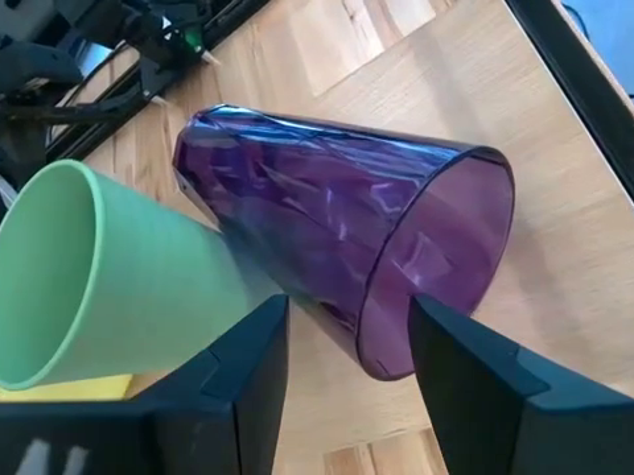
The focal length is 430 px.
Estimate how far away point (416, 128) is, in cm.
22.3
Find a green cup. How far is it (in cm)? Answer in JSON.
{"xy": [118, 285], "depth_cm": 14.3}
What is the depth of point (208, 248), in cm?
19.3
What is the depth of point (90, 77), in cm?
78.2
